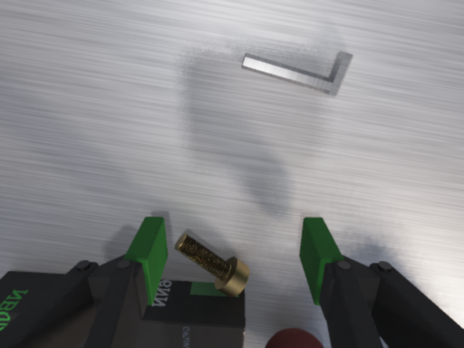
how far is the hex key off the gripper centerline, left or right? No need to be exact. Right 1 inch.
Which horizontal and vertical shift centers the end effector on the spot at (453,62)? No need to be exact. Right 4 inches, up 3 inches.
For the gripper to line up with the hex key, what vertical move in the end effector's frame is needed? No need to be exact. Up 3 inches.
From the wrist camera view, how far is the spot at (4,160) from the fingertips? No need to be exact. 5 inches.
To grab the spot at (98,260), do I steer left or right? Left.
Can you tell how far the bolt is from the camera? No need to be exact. 6 inches.
